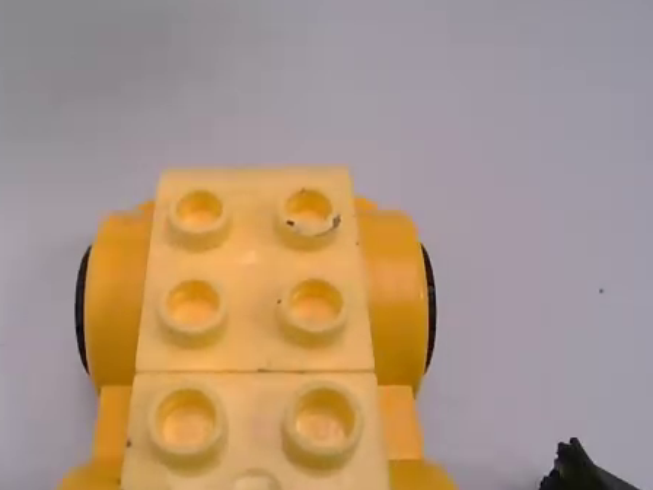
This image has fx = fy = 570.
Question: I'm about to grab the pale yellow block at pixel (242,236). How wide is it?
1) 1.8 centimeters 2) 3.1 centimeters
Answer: 2) 3.1 centimeters

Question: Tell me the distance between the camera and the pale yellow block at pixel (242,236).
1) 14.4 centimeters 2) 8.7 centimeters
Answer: 2) 8.7 centimeters

